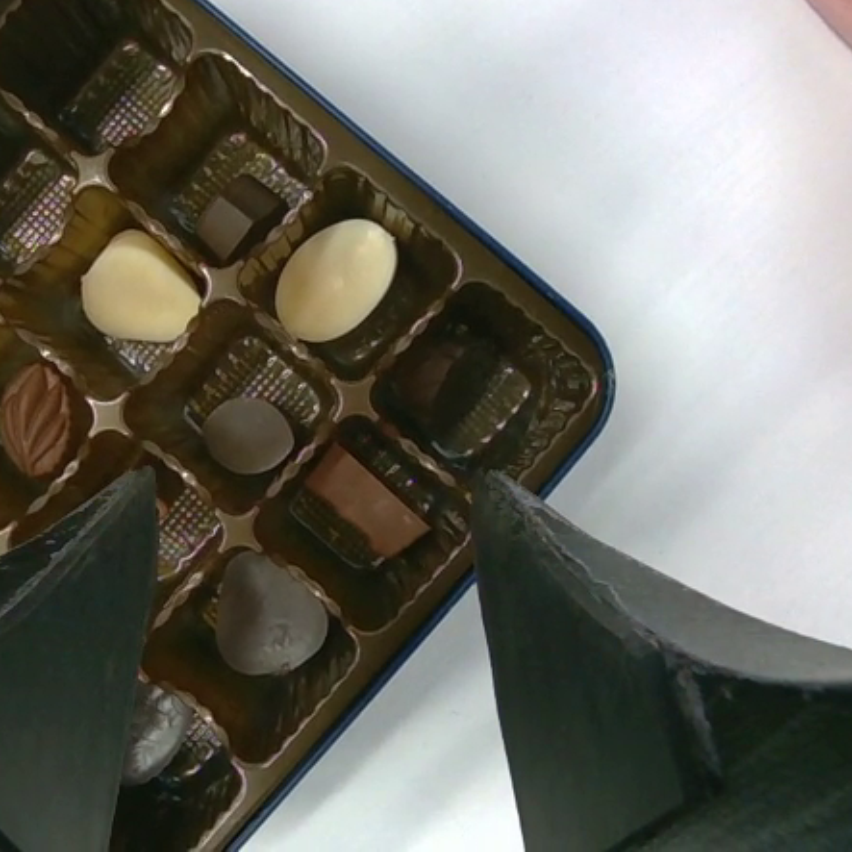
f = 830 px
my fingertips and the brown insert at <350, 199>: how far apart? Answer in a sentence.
It measures 3.7 inches.
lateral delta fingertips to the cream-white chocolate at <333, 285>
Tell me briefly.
Close to 0.2 inches right.
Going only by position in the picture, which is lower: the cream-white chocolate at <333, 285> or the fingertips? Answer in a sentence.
In the picture, the fingertips appear lower than the cream-white chocolate at <333, 285>.
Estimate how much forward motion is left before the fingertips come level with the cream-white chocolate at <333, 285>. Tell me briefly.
Around 3.1 inches to go.
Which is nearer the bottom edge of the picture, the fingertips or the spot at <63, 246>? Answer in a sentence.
The fingertips are closer to the bottom edge than the spot at <63, 246>.
